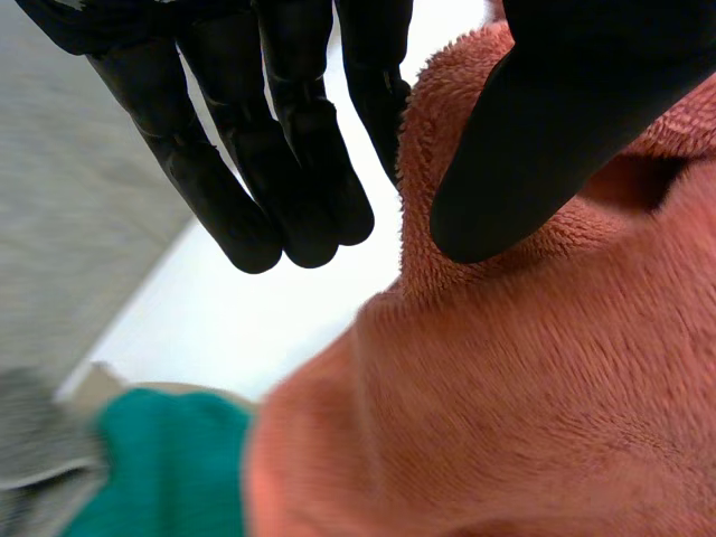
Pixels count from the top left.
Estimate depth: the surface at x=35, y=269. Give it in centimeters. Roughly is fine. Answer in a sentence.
The camera sees the surface at x=35, y=269 at a depth of 49 centimeters.

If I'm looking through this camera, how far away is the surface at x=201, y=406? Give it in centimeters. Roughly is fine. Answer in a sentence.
The depth of the surface at x=201, y=406 is 27 centimeters.

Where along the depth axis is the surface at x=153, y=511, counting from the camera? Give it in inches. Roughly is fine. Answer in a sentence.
Measured from the camera, the surface at x=153, y=511 is 9 inches away.

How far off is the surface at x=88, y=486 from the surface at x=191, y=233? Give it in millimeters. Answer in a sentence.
The estimated distance from the surface at x=88, y=486 to the surface at x=191, y=233 is 395 millimeters.

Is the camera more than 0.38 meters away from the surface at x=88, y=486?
no

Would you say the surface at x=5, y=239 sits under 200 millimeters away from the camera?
no

